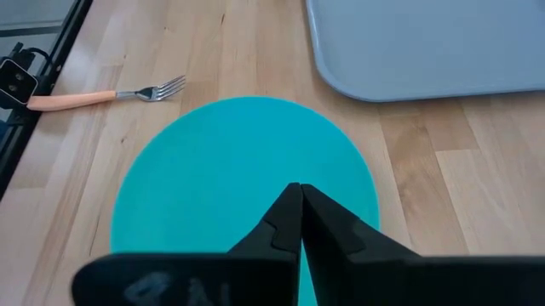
From the jaws, how far left or right is the fork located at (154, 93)?
Options: left by 6 inches | right by 6 inches
-> left by 6 inches
How far does the hand need to go straight ahead to be even with the fork?
Options: 10 inches | 20 inches
-> 10 inches
